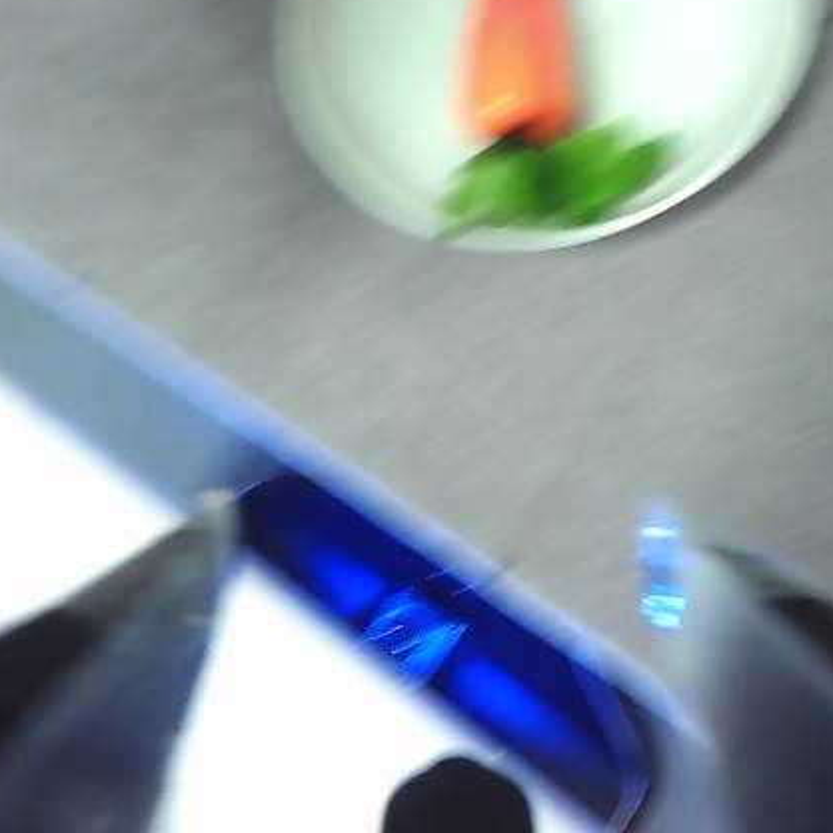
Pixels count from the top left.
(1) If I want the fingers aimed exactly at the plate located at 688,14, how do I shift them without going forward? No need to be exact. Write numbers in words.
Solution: Ten centimetres to the right, seven centimetres up.
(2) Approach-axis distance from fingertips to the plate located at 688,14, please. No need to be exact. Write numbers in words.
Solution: Twenty-six centimetres.
